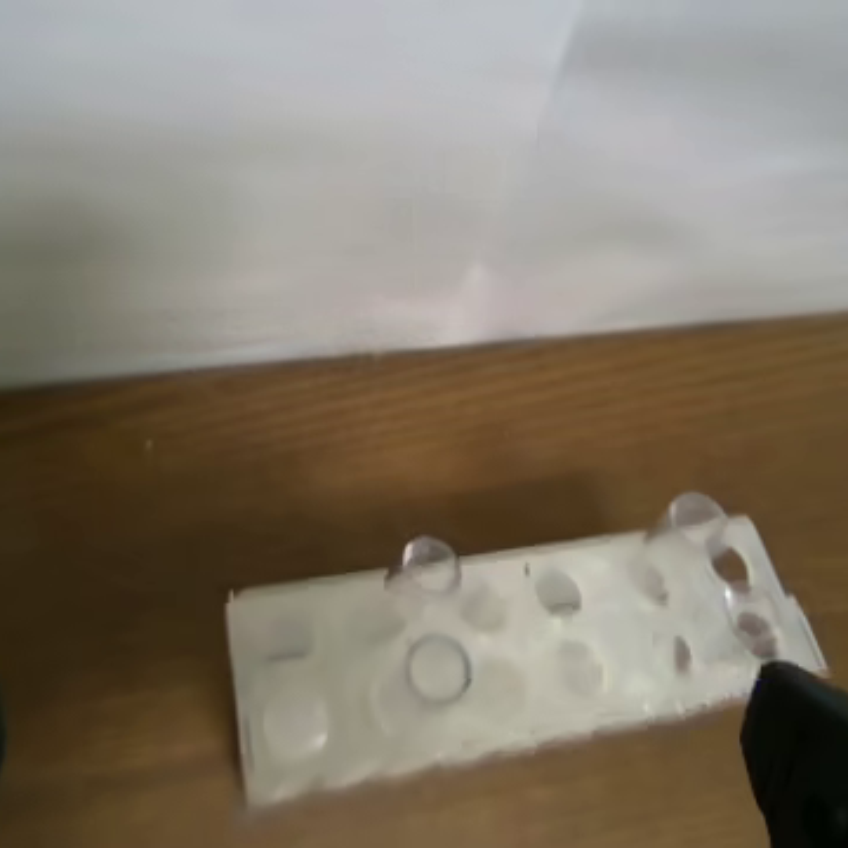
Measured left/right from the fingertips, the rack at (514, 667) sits 4 cm to the right.
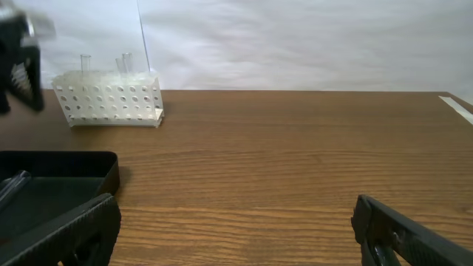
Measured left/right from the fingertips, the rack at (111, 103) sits 24 cm to the left.
